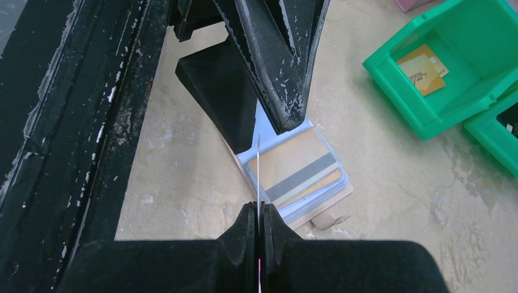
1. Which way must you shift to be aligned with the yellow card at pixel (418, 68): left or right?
right
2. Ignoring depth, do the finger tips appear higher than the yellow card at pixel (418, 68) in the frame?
no
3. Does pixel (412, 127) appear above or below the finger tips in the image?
above
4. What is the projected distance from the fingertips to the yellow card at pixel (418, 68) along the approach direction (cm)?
25.9
